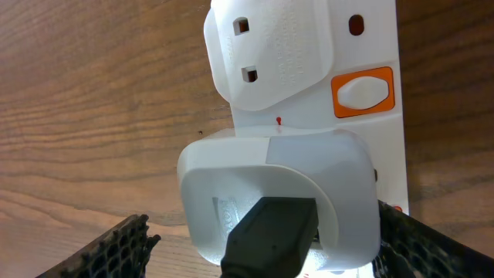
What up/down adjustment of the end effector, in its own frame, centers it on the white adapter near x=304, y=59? up 6.0 cm
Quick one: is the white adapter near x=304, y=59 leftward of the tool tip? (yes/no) no
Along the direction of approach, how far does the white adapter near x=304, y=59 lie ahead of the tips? 2.1 cm
